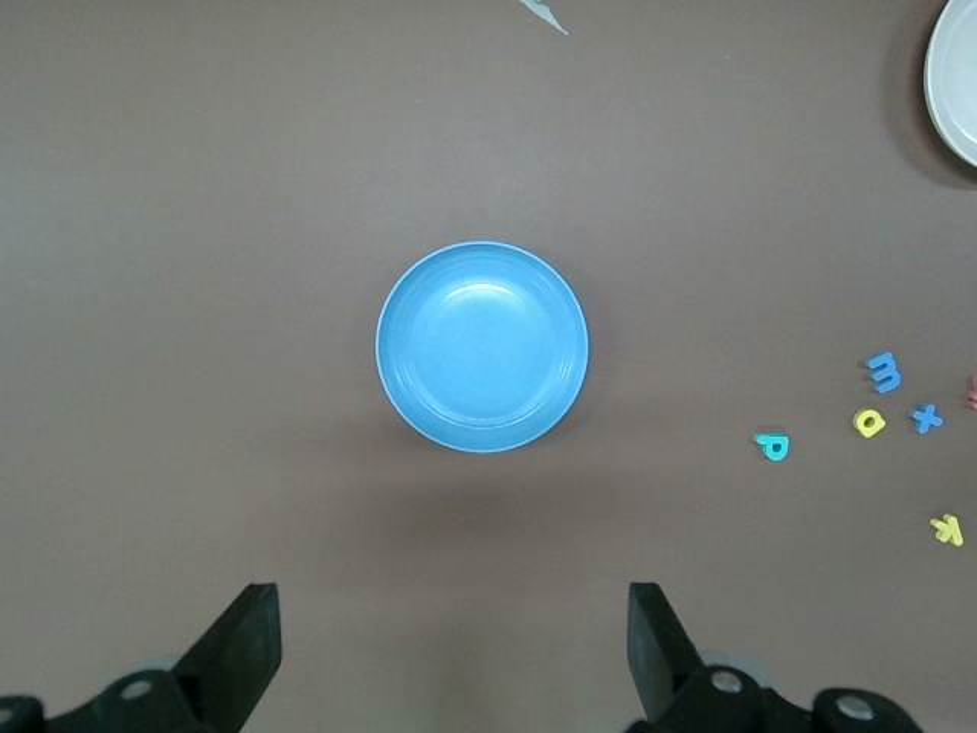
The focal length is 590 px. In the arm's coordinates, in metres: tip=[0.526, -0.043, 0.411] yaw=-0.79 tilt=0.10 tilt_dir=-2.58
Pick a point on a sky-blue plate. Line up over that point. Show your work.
Sky-blue plate: pixel (484, 345)
Where the gripper would land: (491, 360)
Error right in the picture ≈ -0.006 m
Error up in the picture ≈ 0.015 m
Picture right, in the arm's axes = (cos(yaw), sin(yaw)) = (cos(-0.79), sin(-0.79)) = (0.704, -0.710)
Picture up, in the arm's axes = (-sin(yaw), cos(yaw)) = (0.710, 0.704)
Move = error right · picture right + error up · picture up = -0.006 · (0.704, -0.710) + 0.015 · (0.710, 0.704) = (0.006, 0.015) m
New position = tip + move = (0.526, -0.043) + (0.006, 0.015) = (0.532, -0.028) m
Distance to move = √(0.006² + 0.015²) = 0.016 m
Lined up already (within 0.02 m)? 0.016 < 0.02, so yes
